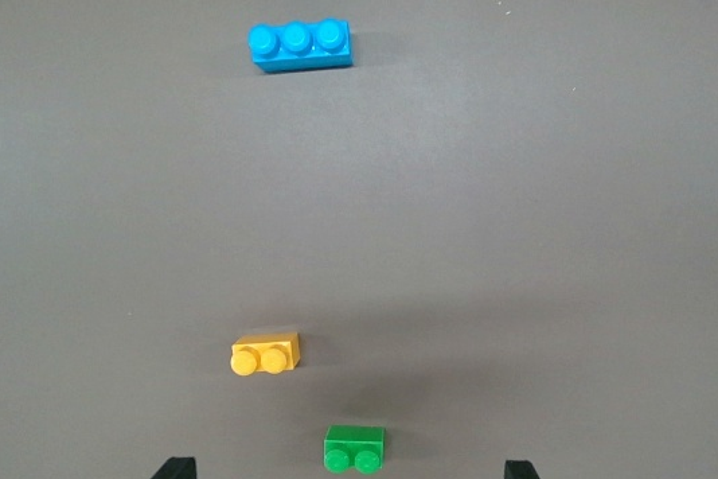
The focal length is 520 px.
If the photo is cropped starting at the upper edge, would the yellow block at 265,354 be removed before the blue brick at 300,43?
No.
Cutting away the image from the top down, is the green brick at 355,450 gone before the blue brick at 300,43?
No.
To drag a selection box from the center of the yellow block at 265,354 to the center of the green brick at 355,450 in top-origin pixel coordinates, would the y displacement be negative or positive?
Positive.
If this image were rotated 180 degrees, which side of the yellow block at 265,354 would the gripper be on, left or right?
Left.
